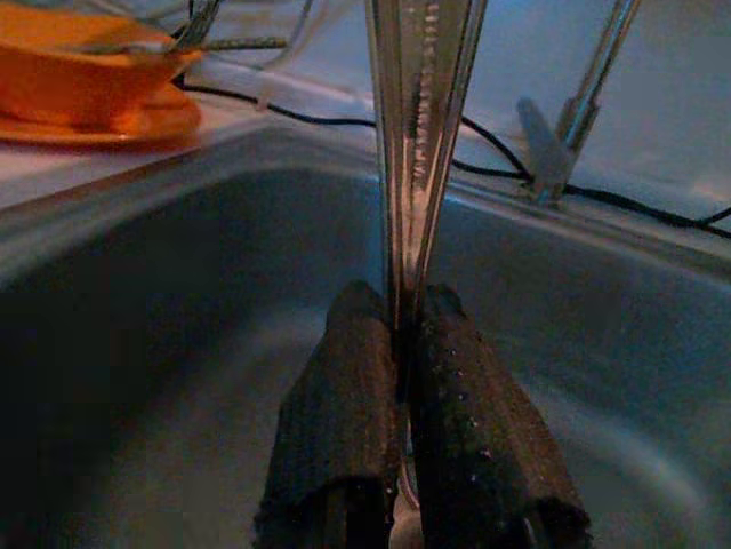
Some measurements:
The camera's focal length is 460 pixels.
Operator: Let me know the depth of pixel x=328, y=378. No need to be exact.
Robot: 7 cm
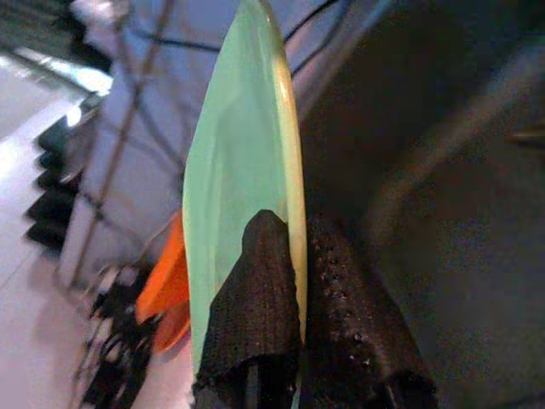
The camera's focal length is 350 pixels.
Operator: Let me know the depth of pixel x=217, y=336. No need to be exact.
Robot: 6 cm
